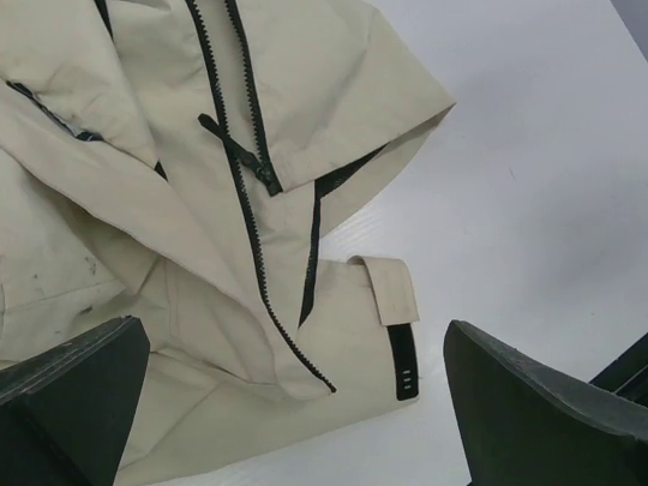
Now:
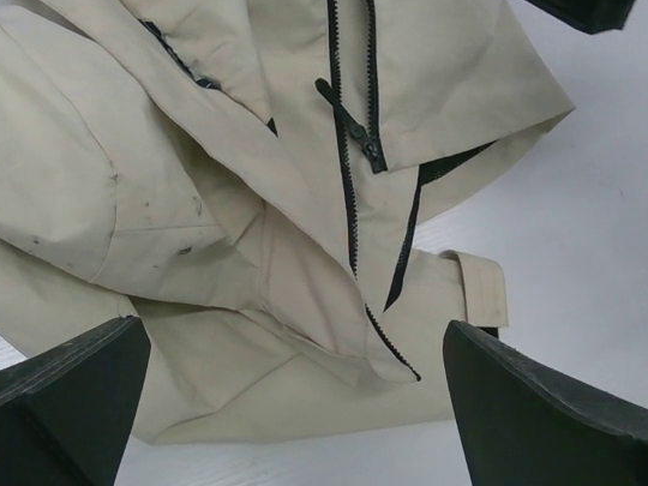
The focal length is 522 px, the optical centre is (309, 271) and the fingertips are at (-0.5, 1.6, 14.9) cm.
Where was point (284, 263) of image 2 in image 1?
[190, 302]
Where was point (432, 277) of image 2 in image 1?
[342, 285]
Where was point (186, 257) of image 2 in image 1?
[88, 315]
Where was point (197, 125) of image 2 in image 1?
[78, 187]
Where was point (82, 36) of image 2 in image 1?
out of view
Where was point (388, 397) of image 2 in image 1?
[311, 409]
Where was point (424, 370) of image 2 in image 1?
[337, 381]
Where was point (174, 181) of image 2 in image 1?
[61, 247]
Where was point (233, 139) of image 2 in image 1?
[119, 193]
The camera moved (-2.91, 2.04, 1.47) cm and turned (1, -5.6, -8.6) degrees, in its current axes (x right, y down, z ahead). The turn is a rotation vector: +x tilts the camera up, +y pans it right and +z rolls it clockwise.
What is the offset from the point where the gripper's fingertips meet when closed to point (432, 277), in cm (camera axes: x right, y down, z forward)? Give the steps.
Same point in image 1: (342, 285)
Lens distortion: small
Without the rotation = (342, 285) rotated by (-1, 5.6, 8.6) degrees = (390, 303)
Shift in x = 390 - 432 = -42 px
Pixels from centre = 390 - 309 = 81 px
Depth = (focal length × move right - pixels from centre × move ahead) / shift = (522 × (-2.91) - 81 × 1.47) / (-42) = (-1519.02 - 119.07) / (-42) = -1638.09 / (-42) = 39.0 cm
Right of the camera = (x - centre x) × depth / focal length = (432 - 309) × 39.0 / 522 = 9.2 cm
Down from the camera = (y - centre y) × depth / focal length = (277 - 271) × 39.0 / 522 = 0.4 cm
Offset = (right, down, depth) - fingertips = (9.2, 0.4, 39.0) - (-0.5, 1.6, 14.9) = (9.7, -1.2, 24.1) cm
Between the fingers? no
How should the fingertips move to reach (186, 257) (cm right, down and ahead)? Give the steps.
Same point in image 1: (88, 315)
Lens distortion: small
Without the rotation = (88, 315) rotated by (-1, 5.6, 8.6) degrees = (141, 294)
Shift in x = 141 - 186 = -45 px
Pixels from centre = 141 - 309 = -168 px
Depth = (focal length × move right - pixels from centre × move ahead) / shift = (522 × (-2.91) - (-168) × 1.47) / (-45) = (-1519.02 - (-246.96)) / (-45) = -1272.06 / (-45) = 28.3 cm
Right of the camera = (x - centre x) × depth / focal length = (186 - 309) × 28.3 / 522 = -6.7 cm
Down from the camera = (y - centre y) × depth / focal length = (257 - 271) × 28.3 / 522 = -0.8 cm
Offset = (right, down, depth) - fingertips = (-6.7, -0.8, 28.3) - (-0.5, 1.6, 14.9) = (-6.2, -2.4, 13.4) cm
Between the fingers? no
